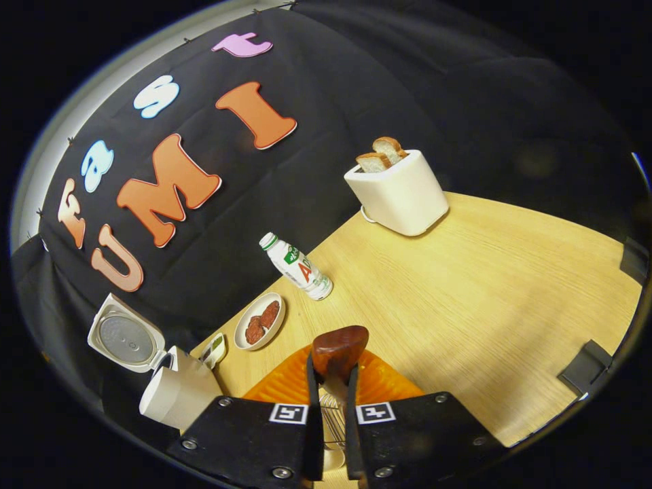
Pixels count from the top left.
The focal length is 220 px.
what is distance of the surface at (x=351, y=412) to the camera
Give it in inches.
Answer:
Close to 2.3 inches.
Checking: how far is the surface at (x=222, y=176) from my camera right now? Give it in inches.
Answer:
25.0 inches, roughly.
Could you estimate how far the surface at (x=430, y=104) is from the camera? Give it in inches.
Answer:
The depth is 23.2 inches.
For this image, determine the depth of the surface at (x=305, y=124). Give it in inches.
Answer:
Close to 25.1 inches.
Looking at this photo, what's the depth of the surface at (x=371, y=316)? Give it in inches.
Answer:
I'd estimate 13.6 inches.
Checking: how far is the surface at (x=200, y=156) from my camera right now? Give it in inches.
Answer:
It's about 23.2 inches away.
